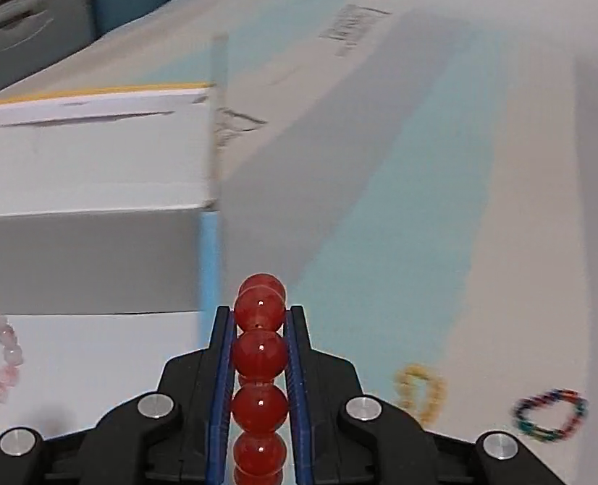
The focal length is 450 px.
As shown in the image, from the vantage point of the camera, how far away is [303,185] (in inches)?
20.59

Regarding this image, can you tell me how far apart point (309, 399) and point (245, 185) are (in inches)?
17.57

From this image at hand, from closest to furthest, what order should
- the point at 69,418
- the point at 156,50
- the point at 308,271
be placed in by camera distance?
the point at 69,418 → the point at 308,271 → the point at 156,50

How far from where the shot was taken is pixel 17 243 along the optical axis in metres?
0.286

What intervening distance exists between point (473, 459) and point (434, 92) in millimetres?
777

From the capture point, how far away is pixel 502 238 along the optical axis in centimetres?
48.5

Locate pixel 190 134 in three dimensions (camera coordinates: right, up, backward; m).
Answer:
(-0.125, 0.125, -0.496)

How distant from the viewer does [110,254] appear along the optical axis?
30.9 cm

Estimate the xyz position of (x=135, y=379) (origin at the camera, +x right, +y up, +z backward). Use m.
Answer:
(-0.127, -0.110, -0.325)

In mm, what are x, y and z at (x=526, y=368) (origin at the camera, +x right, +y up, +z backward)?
(207, -116, -355)

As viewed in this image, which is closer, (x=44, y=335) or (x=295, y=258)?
(x=44, y=335)

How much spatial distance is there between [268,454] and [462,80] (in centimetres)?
83.7

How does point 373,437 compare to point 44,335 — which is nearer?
point 373,437

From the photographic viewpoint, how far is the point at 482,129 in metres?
0.664

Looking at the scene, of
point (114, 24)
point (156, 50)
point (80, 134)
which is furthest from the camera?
point (114, 24)

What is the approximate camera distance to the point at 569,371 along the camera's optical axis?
35.2 cm

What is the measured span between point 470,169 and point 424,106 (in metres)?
0.180

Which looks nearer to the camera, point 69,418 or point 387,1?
point 69,418

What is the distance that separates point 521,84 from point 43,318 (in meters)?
0.902

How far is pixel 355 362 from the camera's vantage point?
0.354 metres

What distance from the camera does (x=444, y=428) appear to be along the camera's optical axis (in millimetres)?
314

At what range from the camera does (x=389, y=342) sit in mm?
371

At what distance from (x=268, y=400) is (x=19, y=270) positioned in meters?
0.296
